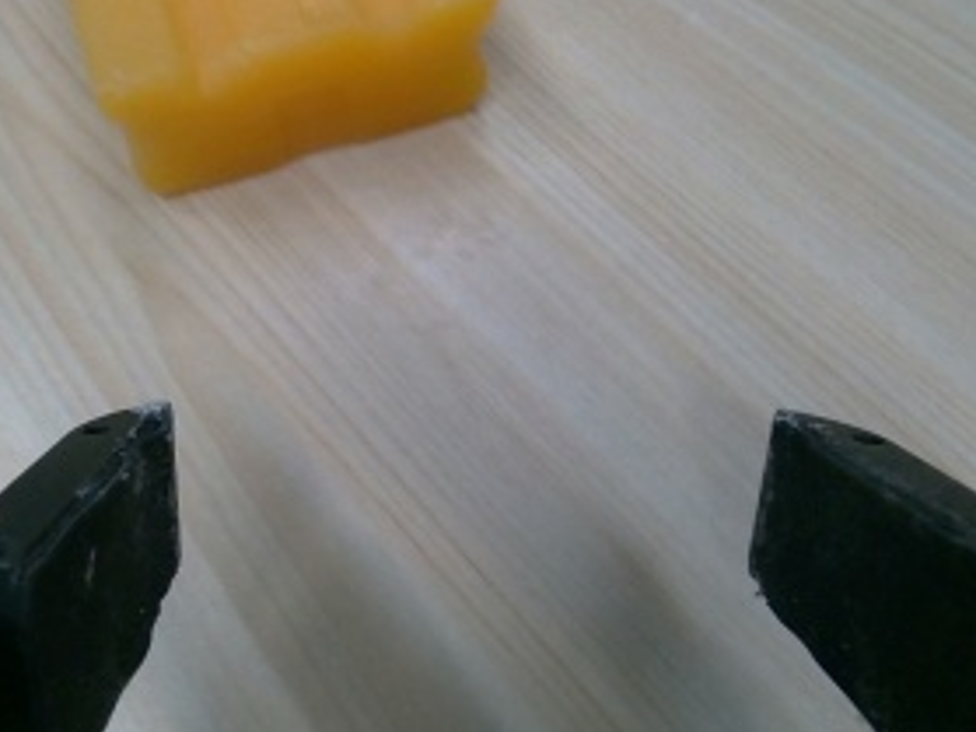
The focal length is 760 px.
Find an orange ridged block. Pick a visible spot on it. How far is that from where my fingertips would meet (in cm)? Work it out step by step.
Where the fingertips would meet: at (450, 432), depth ~ 11.2 cm
Orange ridged block: at (260, 64), depth ~ 12.6 cm
Ahead = object depth - fingertip depth = 12.6 - 11.2 = 1.4 cm
Right of the fingertips ~ -3.0 cm
Down from the fingertips ~ -6.0 cm
Straight-line distance = sqrt(ahead**2 + right**2 + down**2) = sqrt(1.4**2 + (-3.0)**2 + (-6.0)**2) = 6.9 cm
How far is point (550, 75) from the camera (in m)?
0.157
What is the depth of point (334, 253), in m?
0.144
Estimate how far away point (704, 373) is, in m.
0.132
